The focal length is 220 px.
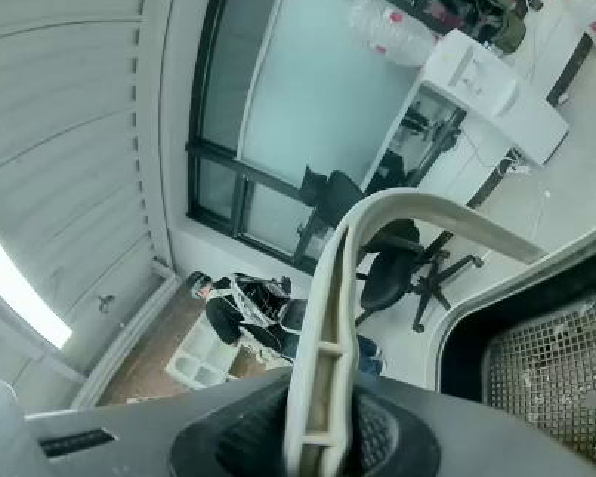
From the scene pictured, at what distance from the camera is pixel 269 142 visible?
6.750ft

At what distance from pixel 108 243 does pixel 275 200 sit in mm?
1885

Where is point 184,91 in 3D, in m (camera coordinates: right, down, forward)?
(-1.070, -1.389, 1.813)

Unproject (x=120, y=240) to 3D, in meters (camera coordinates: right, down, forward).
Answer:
(-2.018, -0.015, 2.200)

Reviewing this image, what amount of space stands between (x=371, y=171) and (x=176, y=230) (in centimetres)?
236.7

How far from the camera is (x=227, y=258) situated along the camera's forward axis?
2656 millimetres

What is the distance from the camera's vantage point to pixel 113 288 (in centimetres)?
224.8

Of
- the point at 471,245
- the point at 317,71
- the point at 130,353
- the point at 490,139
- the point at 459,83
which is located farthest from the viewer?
the point at 130,353

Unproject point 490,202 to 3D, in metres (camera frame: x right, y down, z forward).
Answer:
(1.360, -0.292, 1.274)

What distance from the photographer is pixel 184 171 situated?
2.42 meters

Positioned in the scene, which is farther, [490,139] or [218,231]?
[218,231]

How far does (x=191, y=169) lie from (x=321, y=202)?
1.74 m

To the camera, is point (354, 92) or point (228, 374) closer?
point (354, 92)

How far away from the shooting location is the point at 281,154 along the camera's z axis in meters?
2.09

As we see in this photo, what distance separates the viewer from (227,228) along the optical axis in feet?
9.26

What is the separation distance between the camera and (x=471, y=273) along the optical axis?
3.952 feet

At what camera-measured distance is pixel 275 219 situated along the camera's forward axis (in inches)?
100.09

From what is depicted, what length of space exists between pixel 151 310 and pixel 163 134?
216.1 cm

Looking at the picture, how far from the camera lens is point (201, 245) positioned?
2670 mm

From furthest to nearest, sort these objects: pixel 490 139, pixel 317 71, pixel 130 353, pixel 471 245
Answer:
pixel 130 353 → pixel 317 71 → pixel 471 245 → pixel 490 139

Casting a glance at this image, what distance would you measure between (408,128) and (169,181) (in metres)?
2.39

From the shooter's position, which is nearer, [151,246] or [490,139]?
[490,139]

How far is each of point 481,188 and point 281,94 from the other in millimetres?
1750
